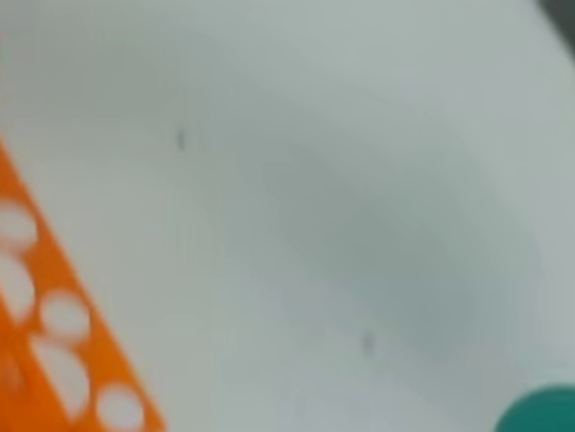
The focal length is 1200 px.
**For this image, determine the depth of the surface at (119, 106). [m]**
It's roughly 0.52 meters from the lens.

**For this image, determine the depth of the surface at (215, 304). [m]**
It's roughly 0.49 meters from the lens.

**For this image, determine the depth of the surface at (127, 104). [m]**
It's roughly 0.52 meters from the lens.

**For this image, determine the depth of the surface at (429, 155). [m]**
It's roughly 0.62 meters from the lens.

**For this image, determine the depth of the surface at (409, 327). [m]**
It's roughly 0.54 meters from the lens.

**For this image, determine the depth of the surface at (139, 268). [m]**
It's roughly 0.48 meters from the lens.

